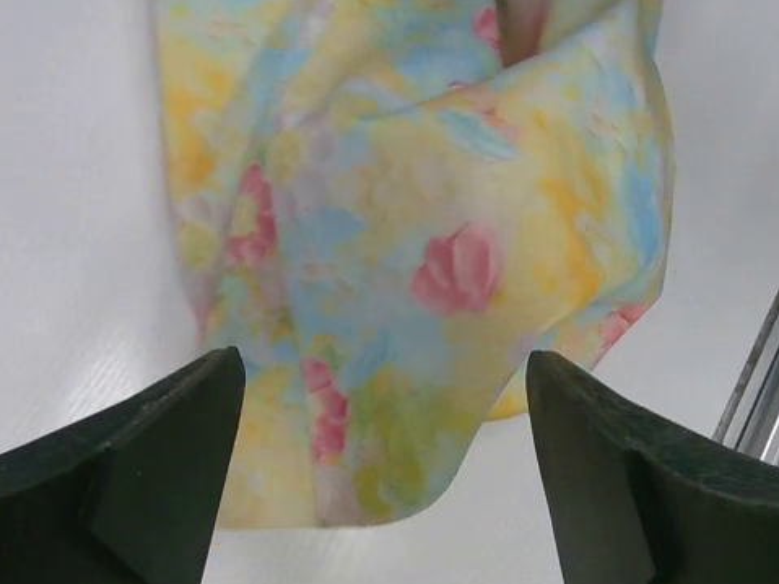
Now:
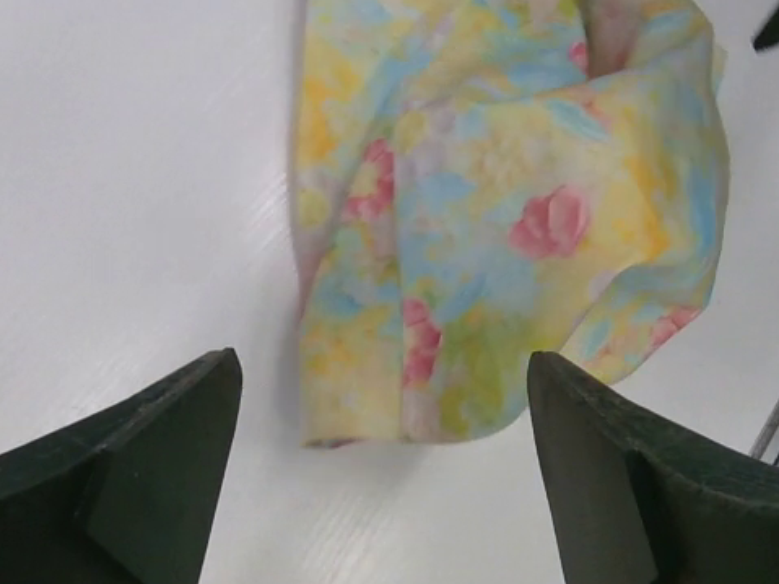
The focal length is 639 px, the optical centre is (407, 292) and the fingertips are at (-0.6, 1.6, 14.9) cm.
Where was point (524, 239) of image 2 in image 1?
[428, 290]
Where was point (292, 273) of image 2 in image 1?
[189, 318]
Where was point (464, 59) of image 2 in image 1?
[349, 47]
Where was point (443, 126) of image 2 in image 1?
[321, 150]
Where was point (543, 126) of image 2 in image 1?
[438, 145]
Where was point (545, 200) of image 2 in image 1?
[448, 242]
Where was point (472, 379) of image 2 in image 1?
[387, 455]
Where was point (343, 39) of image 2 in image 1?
[206, 34]
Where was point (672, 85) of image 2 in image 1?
[593, 68]
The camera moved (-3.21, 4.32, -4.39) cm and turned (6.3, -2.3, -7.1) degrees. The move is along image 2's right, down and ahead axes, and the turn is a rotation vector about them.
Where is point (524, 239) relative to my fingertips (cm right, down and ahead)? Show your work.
Match in image 1: (428, 290)
Lens distortion: small
Without the rotation = (428, 290) rotated by (-6.3, 2.3, 7.1) degrees = (450, 365)
Parallax in y = 365 - 239 = 126 px
Pixels from centre = 365 - 292 = 73 px
Depth = (focal length × move down - pixels from centre × move ahead) / parallax = (639 × 4.32 - 73 × (-4.39)) / 126 = (2760.48 - (-320.47)) / 126 = 3080.95 / 126 = 24.5 cm
Right of the camera = (x - centre x) × depth / focal length = (524 - 407) × 24.5 / 639 = 4.5 cm
Down from the camera = (y - centre y) × depth / focal length = (239 - 292) × 24.5 / 639 = -2.0 cm
Offset = (right, down, depth) - fingertips = (4.5, -2.0, 24.5) - (-0.6, 1.6, 14.9) = (5.1, -3.6, 9.6) cm
Is that point where the fingertips would close? no
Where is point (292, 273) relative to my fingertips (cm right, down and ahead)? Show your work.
Match in image 1: (189, 318)
Lens distortion: small
Without the rotation = (189, 318) rotated by (-6.3, 2.3, 7.1) degrees = (210, 362)
Parallax in y = 362 - 273 = 89 px
Pixels from centre = 362 - 292 = 70 px
Depth = (focal length × move down - pixels from centre × move ahead) / parallax = (639 × 4.32 - 70 × (-4.39)) / 89 = (2760.48 - (-307.3)) / 89 = 3067.78 / 89 = 34.5 cm
Right of the camera = (x - centre x) × depth / focal length = (292 - 407) × 34.5 / 639 = -6.2 cm
Down from the camera = (y - centre y) × depth / focal length = (273 - 292) × 34.5 / 639 = -1.0 cm
Offset = (right, down, depth) - fingertips = (-6.2, -1.0, 34.5) - (-0.6, 1.6, 14.9) = (-5.6, -2.6, 19.6) cm
Is that point where the fingertips would close? no
